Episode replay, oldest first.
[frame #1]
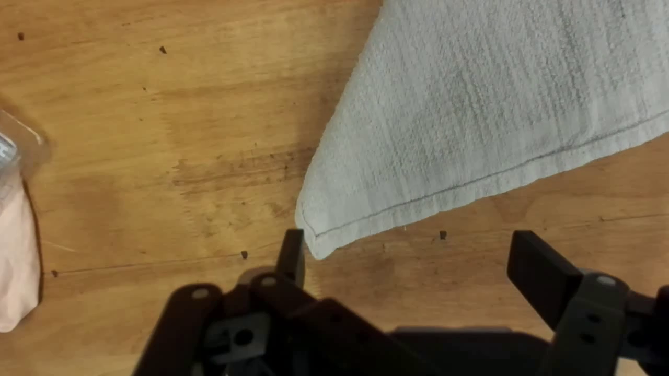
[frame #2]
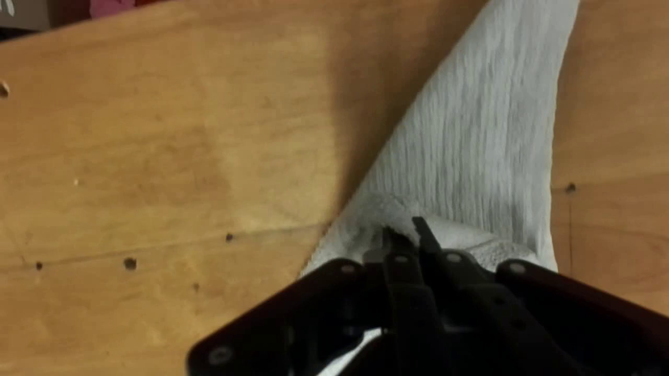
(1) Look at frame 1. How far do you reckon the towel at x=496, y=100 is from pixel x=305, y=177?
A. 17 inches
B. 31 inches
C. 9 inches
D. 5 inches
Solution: D
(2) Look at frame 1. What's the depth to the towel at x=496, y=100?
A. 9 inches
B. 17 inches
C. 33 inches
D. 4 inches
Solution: A
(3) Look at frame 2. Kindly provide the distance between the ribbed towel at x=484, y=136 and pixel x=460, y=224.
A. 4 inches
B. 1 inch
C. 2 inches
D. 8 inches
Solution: C
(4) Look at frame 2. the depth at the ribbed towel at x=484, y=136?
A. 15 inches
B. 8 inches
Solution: B
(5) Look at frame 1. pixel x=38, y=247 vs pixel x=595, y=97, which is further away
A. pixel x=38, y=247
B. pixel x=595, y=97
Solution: A
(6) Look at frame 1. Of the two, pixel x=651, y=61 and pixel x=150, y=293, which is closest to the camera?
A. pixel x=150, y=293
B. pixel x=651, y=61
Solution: B
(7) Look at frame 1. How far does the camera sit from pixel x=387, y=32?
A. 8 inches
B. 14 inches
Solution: A
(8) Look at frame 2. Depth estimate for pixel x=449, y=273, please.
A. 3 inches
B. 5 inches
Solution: B
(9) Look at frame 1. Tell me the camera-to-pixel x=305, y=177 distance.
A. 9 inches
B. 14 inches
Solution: A
